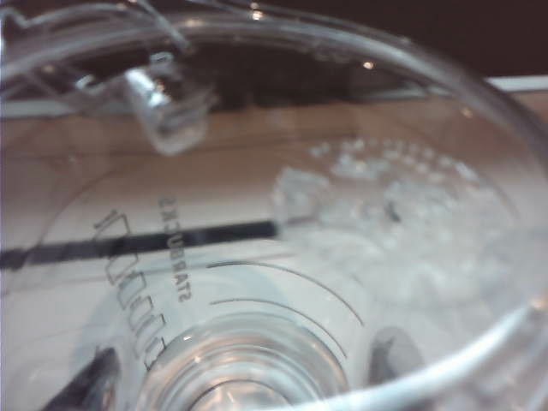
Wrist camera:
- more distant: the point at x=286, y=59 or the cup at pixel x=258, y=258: The point at x=286, y=59.
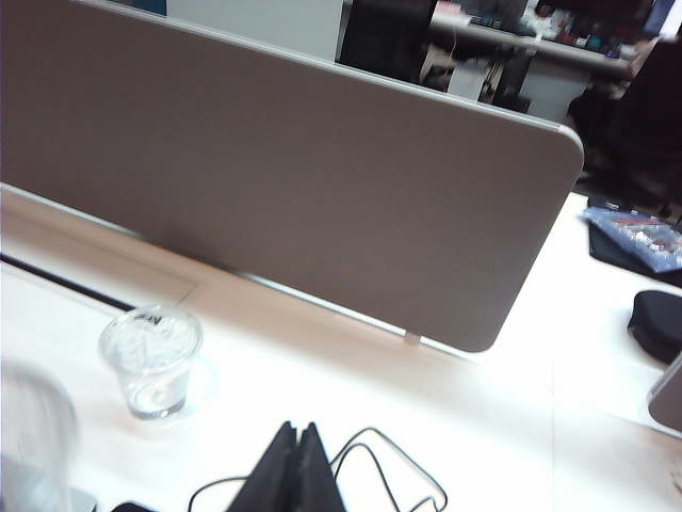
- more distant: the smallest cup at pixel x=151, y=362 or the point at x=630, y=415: The point at x=630, y=415.
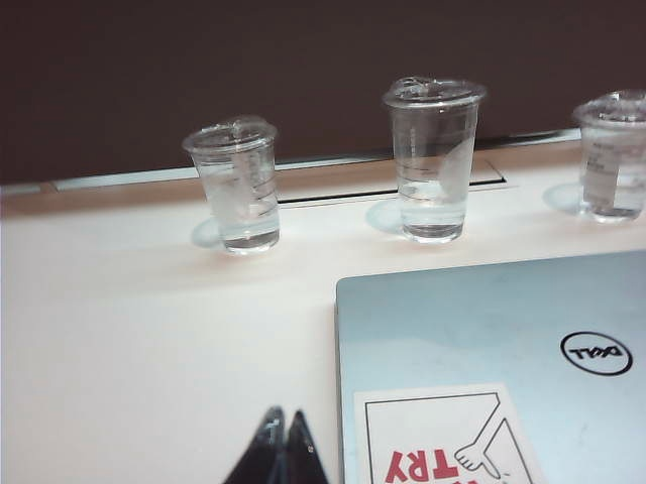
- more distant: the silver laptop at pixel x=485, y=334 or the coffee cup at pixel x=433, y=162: The coffee cup.
